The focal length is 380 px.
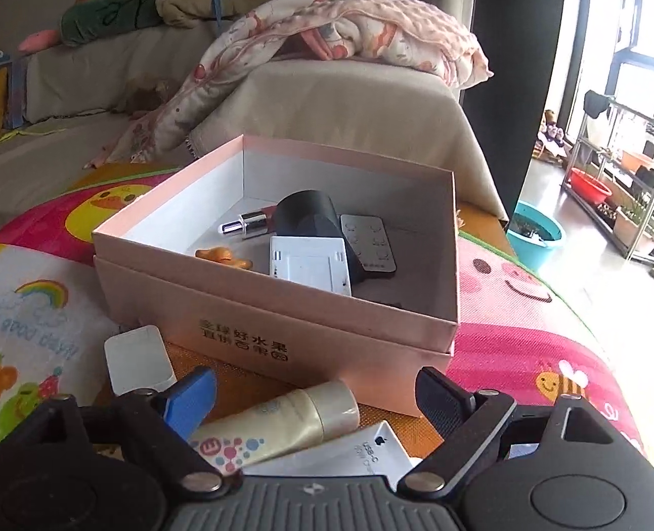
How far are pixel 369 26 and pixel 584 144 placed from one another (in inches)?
100.43

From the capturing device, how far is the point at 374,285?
272mm

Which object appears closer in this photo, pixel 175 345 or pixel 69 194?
pixel 175 345

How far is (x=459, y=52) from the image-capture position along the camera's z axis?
43.6cm

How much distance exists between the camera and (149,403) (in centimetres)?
9.3

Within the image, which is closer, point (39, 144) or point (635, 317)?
point (39, 144)

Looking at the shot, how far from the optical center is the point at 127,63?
3.049 ft

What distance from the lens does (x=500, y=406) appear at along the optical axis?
8.5 cm

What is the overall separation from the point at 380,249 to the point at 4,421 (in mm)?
297

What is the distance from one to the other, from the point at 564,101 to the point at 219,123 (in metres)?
3.68

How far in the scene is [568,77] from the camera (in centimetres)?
270.8

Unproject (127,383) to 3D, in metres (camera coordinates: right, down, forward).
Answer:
(-0.097, 0.057, 0.160)

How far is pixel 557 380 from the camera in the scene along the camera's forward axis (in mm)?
207

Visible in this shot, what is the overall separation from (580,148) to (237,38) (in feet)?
8.84

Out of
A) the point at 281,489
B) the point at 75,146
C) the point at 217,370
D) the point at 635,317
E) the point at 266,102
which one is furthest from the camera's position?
the point at 635,317

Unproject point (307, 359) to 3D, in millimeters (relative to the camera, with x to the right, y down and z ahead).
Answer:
(-9, 45, 179)

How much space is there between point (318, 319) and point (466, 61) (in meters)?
0.50

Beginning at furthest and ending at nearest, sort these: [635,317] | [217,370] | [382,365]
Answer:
1. [635,317]
2. [217,370]
3. [382,365]

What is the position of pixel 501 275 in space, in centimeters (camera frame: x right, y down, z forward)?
(15.1, 0.7, 30.1)

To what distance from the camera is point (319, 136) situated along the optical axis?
42.7cm

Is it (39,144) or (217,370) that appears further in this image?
(39,144)

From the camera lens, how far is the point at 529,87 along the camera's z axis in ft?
2.69

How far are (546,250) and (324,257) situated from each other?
1.25 meters
